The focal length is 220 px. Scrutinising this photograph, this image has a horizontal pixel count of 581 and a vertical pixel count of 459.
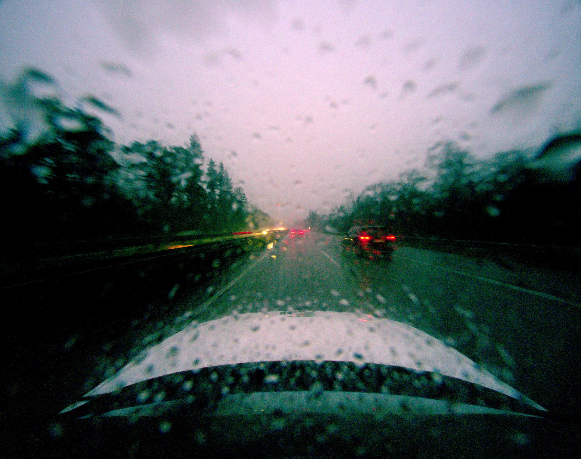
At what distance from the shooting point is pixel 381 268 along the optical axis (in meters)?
9.05

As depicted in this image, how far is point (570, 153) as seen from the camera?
51.1 ft

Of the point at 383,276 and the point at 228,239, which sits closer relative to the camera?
the point at 383,276

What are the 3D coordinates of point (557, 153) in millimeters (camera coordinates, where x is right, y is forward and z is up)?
(19121, 15798, 5342)

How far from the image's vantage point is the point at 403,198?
29.9 feet

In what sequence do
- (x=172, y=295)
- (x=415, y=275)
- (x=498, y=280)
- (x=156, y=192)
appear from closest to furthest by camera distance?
(x=172, y=295) < (x=498, y=280) < (x=415, y=275) < (x=156, y=192)

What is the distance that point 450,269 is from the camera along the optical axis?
776 cm

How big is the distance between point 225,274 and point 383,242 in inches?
254

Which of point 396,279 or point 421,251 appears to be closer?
point 421,251

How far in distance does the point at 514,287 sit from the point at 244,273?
24.9 ft

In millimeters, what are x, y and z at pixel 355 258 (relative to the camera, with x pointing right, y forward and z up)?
(2620, 9410, -1271)

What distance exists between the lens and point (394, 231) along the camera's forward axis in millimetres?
9193

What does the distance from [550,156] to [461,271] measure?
17334 millimetres

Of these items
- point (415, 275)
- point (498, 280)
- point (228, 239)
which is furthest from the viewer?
point (228, 239)

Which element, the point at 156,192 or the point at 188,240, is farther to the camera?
the point at 156,192

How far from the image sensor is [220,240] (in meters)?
11.9

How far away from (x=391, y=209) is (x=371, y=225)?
1053 mm

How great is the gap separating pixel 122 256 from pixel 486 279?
32.3 feet

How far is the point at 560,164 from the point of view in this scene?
52.0 feet

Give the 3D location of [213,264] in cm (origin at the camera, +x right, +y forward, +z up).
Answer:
(-291, 778, -129)

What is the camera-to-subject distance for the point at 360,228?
31.0ft

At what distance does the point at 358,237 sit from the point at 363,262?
1.14m

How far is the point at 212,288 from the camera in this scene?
19.2ft
